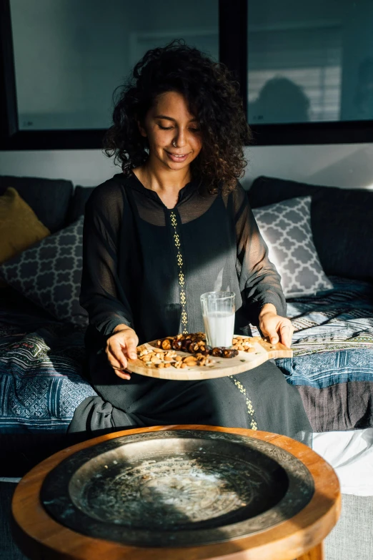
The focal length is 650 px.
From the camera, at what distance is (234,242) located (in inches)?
74.4

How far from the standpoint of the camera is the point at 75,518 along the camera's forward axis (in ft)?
3.21

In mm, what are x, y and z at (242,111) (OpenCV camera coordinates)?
(165, -494, 1910)

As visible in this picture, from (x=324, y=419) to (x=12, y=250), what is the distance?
59.6 inches

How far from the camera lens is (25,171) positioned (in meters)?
3.43

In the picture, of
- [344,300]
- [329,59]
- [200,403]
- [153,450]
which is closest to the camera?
[153,450]

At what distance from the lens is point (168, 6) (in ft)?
10.5

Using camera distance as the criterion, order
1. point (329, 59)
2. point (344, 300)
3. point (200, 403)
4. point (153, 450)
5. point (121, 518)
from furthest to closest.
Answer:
point (329, 59) > point (344, 300) > point (200, 403) > point (153, 450) > point (121, 518)

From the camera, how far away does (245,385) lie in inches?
62.0

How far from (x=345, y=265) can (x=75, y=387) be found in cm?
143

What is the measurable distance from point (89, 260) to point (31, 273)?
0.86 m

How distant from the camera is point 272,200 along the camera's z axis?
9.55ft

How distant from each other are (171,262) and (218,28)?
180 cm

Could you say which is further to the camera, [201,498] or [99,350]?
[99,350]

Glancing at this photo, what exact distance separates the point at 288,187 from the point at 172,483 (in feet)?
6.71

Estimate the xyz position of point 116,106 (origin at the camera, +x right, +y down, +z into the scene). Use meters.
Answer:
(-0.20, -0.51, 1.90)

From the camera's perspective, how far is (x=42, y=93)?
3408 mm

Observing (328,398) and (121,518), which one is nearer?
(121,518)

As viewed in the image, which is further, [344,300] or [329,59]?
[329,59]

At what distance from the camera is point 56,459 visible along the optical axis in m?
1.19

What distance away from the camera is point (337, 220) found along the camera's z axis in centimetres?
277

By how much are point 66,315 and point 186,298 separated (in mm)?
818

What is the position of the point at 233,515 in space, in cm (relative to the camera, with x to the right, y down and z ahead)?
(7, 36, 99)
